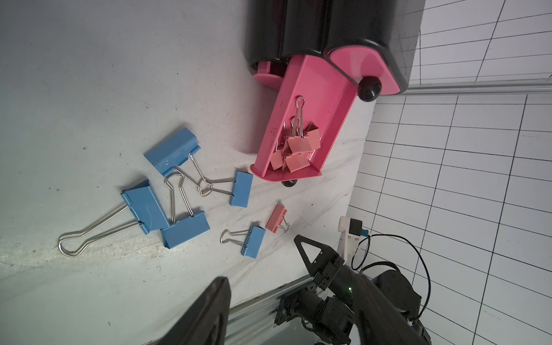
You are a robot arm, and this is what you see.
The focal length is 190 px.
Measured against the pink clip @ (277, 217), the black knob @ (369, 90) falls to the right in the image.
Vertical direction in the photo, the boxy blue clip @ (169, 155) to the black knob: up.
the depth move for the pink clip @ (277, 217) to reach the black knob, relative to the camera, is closer
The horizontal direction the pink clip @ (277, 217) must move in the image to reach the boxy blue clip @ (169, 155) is left.
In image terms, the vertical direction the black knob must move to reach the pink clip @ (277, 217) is down.
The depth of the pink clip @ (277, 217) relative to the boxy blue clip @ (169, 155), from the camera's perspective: farther.
